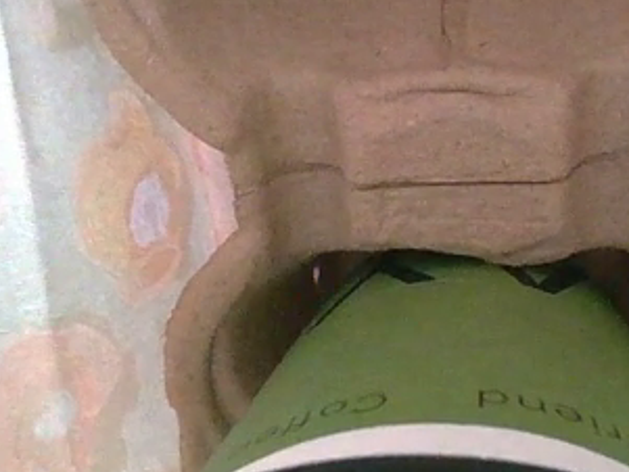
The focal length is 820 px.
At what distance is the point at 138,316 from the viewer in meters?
0.20

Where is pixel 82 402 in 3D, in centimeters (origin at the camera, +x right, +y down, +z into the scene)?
(-5.7, 4.1, 21.0)

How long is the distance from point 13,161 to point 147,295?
4.1 centimetres

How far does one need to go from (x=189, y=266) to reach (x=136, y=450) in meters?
0.06

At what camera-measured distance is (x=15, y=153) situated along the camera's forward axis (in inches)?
7.27

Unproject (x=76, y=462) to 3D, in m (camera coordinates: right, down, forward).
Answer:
(-0.061, 0.058, 0.218)

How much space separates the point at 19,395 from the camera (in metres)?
0.21

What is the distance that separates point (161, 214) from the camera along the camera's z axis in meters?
0.18

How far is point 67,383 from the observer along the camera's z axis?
20.8 cm

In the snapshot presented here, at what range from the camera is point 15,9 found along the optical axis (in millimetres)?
171

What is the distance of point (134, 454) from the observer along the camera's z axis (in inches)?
8.39

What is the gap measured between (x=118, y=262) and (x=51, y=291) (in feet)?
0.06

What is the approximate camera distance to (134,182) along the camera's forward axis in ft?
0.60

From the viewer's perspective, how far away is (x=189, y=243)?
0.18 metres

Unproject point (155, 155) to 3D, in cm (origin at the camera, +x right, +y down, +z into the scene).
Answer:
(-3.3, -1.7, 17.8)
